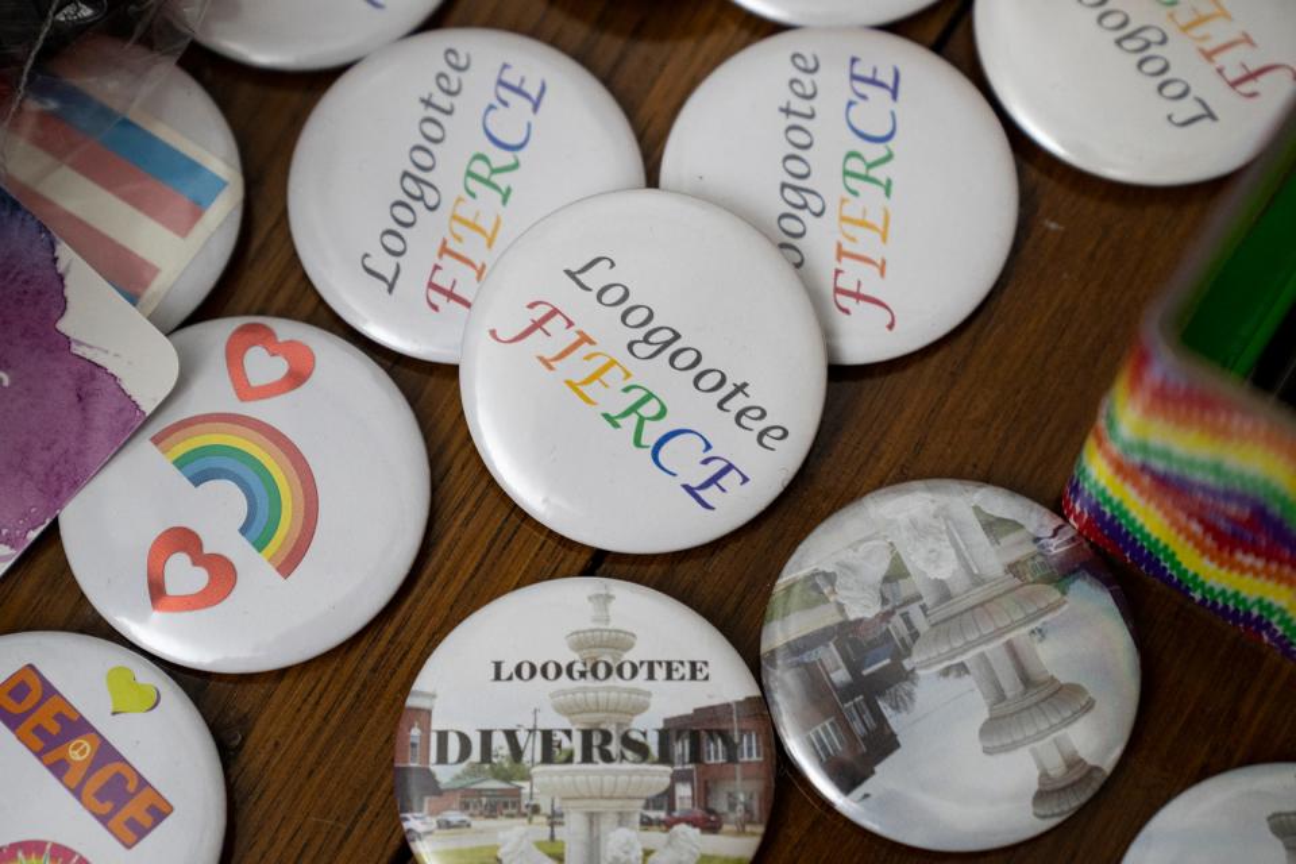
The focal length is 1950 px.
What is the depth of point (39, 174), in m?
0.313
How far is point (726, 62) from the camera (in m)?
0.322
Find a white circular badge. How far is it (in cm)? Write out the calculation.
Pixel: (949, 664)
Edges: (803, 543), (1095, 789)
Span in pixels = sqrt((1095 - 803)^2 + (789 - 543)^2) = 382 px
Actual span: about 5.7 cm
Distance from the camera = focal length * actual span / span in pixels = 1950 * 5.7 / 382 = 29.1 cm
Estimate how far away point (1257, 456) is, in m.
0.249
